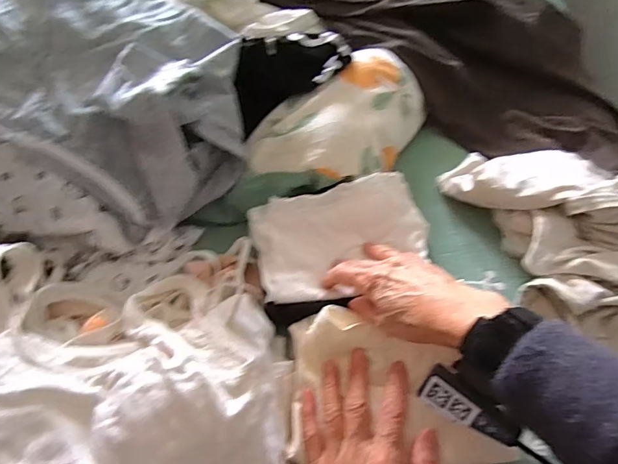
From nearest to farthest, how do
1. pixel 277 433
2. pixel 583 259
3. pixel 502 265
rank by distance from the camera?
1. pixel 277 433
2. pixel 583 259
3. pixel 502 265

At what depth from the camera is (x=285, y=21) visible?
21.46 inches

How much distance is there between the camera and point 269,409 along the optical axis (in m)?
0.369

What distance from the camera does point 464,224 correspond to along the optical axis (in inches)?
19.77

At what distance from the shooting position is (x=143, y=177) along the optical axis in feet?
1.541

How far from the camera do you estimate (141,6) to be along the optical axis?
512 mm

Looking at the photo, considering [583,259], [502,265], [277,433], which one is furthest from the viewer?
[502,265]

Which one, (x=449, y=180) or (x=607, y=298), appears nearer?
(x=607, y=298)

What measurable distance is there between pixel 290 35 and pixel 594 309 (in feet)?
1.433

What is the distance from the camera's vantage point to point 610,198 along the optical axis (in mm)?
408

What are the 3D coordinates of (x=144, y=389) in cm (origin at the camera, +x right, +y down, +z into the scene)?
(-12.5, 11.9, 34.1)

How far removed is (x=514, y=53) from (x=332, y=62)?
0.292 metres

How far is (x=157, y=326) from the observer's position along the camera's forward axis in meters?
0.378

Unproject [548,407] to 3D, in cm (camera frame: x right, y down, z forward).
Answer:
(13.8, 10.1, 25.1)

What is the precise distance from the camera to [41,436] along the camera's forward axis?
0.329 metres

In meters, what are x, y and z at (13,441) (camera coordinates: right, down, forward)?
(-0.213, 0.151, 0.326)

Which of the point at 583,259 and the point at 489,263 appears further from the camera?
the point at 489,263

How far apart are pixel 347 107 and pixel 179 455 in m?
0.370

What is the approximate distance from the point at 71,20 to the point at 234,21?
0.673ft

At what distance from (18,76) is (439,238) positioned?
0.495m

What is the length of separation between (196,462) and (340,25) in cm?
58.6

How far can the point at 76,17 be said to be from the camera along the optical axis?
49.0cm
